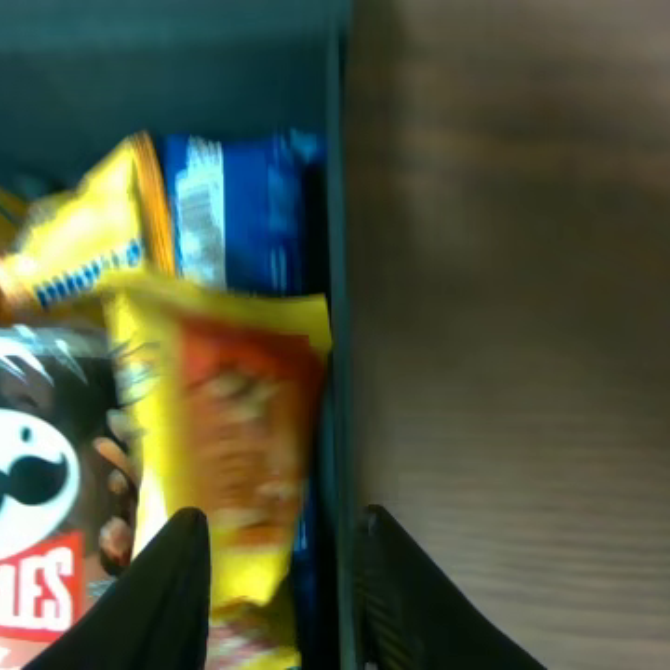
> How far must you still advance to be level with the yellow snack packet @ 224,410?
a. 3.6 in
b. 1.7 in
b
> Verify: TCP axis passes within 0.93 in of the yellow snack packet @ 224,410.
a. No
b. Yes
b
